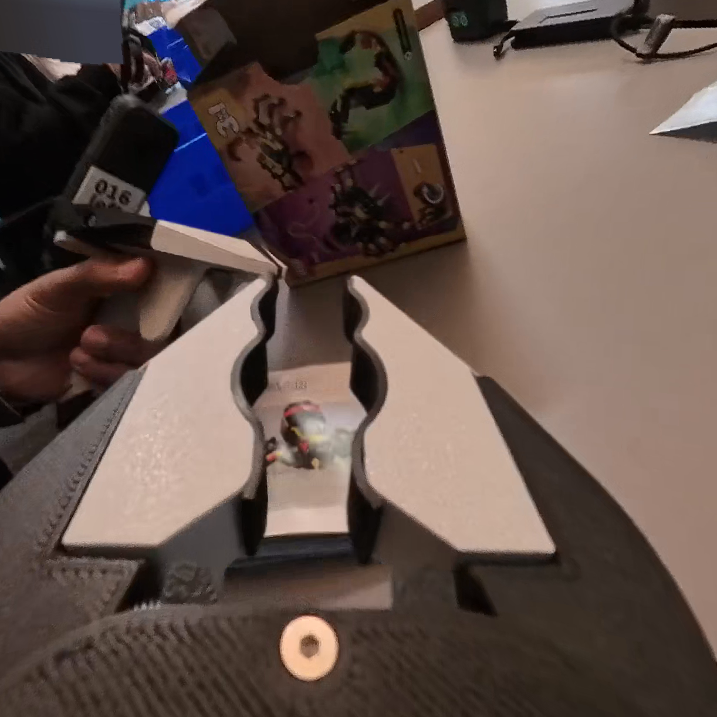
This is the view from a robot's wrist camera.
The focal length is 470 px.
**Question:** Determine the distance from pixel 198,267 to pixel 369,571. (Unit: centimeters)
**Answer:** Looks like 15.5 cm.

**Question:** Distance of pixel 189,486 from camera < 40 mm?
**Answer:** nope

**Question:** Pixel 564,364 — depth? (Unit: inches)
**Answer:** Maybe 9.7 in.

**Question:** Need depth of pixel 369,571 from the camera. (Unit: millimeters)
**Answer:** About 208 mm from the camera.

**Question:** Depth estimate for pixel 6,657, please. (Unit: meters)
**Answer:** Somewhere near 0.051 m.

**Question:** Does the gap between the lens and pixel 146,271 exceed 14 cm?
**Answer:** yep

